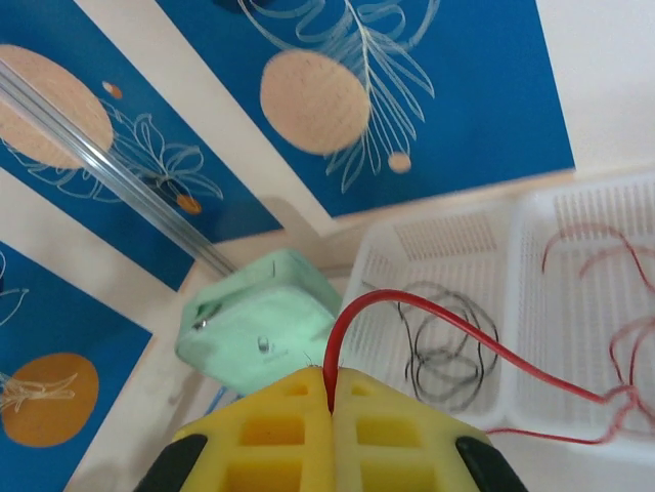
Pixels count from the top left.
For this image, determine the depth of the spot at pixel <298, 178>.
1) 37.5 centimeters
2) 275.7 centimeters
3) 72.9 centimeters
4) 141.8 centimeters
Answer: 3)
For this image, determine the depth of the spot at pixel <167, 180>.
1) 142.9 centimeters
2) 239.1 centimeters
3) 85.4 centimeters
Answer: 3)
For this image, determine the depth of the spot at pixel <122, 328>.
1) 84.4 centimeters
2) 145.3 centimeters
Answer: 1)
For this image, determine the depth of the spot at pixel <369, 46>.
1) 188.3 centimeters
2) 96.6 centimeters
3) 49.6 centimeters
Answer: 3)
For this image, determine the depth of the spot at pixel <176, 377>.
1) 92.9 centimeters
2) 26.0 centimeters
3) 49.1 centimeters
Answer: 1)
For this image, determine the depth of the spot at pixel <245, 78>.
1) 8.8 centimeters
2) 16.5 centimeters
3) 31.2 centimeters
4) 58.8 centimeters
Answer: 4)
